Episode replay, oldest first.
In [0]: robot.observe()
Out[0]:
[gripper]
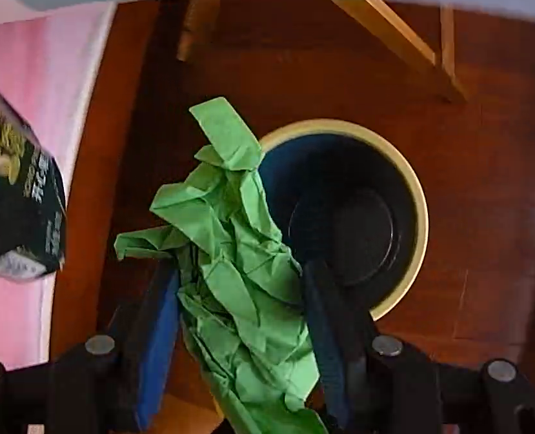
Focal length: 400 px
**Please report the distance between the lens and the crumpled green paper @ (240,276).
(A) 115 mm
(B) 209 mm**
A

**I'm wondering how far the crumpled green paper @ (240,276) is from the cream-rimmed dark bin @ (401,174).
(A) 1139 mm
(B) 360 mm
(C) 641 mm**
B

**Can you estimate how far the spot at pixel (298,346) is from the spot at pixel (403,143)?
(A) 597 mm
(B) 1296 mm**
A

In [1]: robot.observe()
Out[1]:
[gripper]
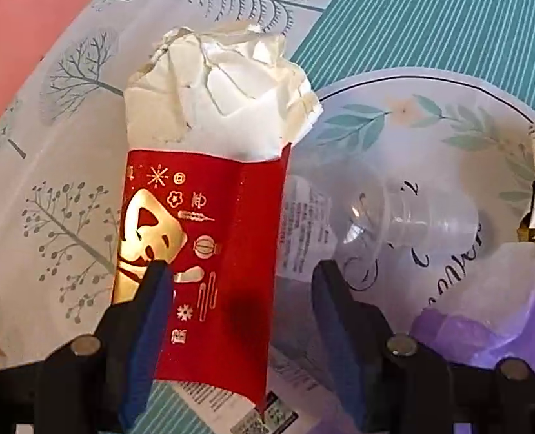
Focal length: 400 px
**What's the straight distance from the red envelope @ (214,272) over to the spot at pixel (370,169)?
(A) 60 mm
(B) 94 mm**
B

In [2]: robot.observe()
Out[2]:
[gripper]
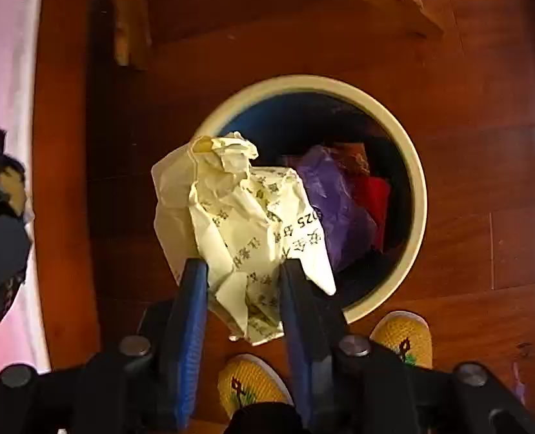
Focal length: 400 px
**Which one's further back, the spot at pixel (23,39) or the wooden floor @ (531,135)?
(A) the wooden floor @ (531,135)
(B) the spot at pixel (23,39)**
A

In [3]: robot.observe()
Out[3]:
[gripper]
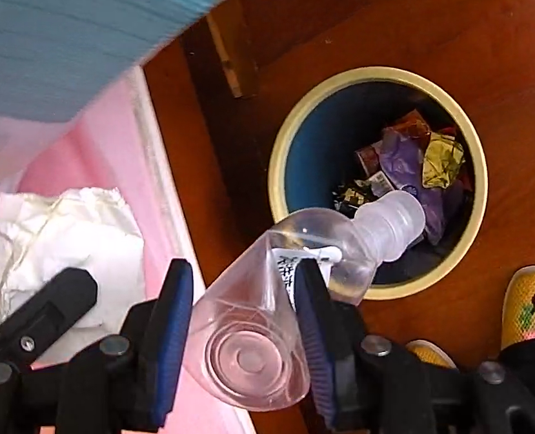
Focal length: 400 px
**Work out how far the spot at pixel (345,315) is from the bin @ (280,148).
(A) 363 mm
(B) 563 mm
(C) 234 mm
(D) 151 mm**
A

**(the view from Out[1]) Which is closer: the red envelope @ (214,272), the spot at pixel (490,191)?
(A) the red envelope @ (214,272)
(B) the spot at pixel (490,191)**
A

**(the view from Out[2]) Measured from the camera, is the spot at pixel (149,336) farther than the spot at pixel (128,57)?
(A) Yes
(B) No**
B

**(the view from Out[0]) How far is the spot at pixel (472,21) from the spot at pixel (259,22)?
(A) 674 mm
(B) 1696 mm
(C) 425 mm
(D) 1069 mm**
C

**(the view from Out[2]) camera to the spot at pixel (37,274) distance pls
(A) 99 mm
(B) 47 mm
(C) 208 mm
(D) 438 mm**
D

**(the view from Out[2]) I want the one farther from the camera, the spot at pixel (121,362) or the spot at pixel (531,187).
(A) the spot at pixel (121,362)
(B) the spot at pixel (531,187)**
B

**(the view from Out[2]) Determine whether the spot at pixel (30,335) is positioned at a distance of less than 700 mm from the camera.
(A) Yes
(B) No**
A

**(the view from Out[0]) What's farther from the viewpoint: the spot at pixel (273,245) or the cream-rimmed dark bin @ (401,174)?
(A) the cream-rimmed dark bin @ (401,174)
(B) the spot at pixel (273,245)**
A

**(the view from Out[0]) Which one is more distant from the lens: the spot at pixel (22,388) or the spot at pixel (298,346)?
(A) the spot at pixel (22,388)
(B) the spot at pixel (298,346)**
B

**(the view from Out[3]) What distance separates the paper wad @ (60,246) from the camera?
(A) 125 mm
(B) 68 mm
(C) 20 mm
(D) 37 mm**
A

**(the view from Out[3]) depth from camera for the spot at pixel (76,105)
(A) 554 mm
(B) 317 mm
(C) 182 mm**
C

